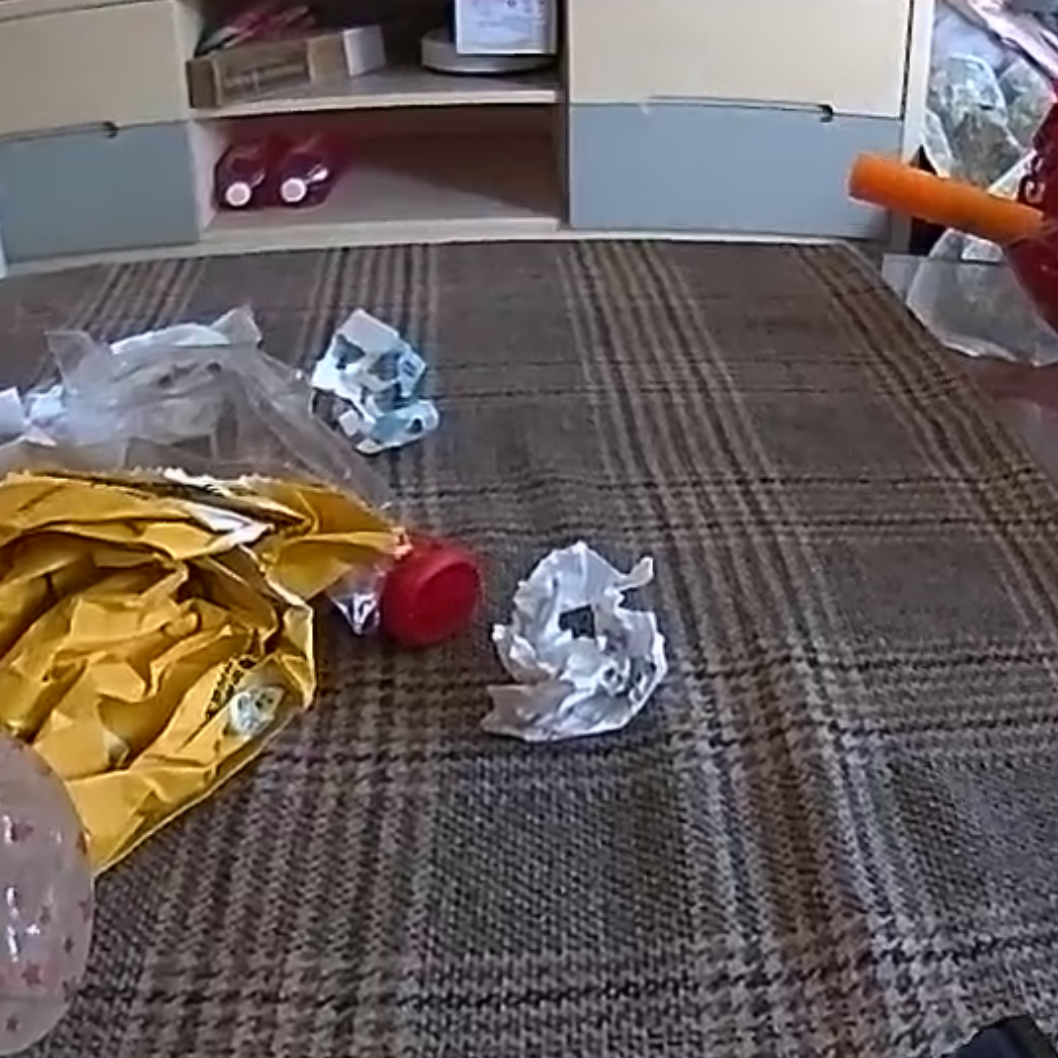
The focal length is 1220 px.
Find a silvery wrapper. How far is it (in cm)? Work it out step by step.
Position in the image: (588, 655)
Edges: (493, 635), (666, 651)
Size in pixels = sqrt((666 - 493)^2 + (651 - 635)^2) = 174 px
Physical size: about 4.5 cm
Depth = focal length * physical size / size in pixels = 1220 * 4.5 / 174 = 31.6 cm
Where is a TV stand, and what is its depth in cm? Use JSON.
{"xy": [708, 101], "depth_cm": 143.9}
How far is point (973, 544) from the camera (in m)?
0.39
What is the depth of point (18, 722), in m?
0.26
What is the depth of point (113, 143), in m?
1.50
